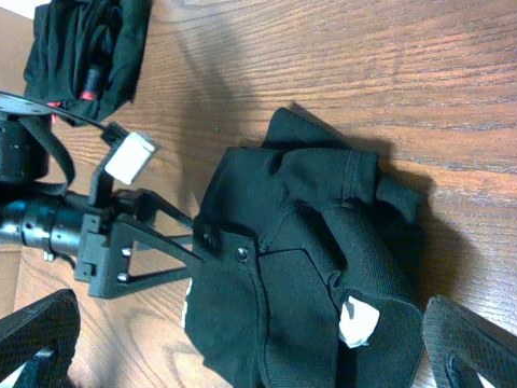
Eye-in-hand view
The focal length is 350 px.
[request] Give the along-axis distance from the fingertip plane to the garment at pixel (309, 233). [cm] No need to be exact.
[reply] About 15 centimeters.
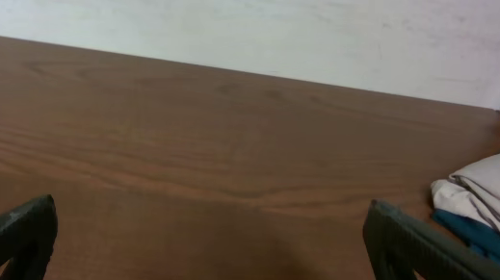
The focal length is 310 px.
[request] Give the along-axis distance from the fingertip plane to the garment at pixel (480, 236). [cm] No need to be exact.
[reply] About 16 centimeters.
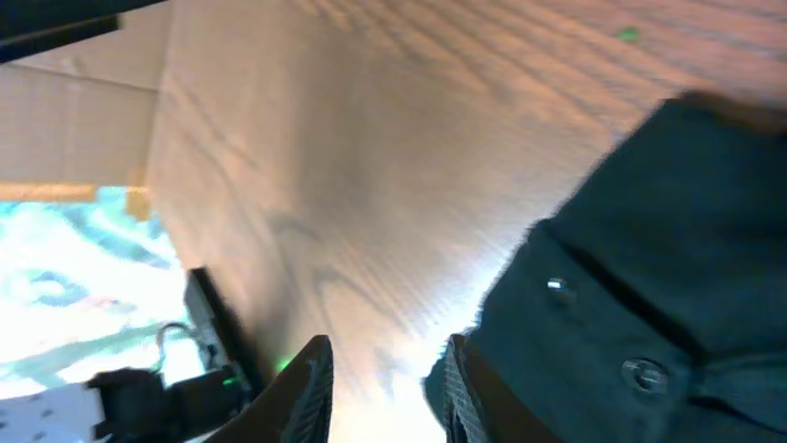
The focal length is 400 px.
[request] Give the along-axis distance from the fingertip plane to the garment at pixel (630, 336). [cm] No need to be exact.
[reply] About 5 centimeters.
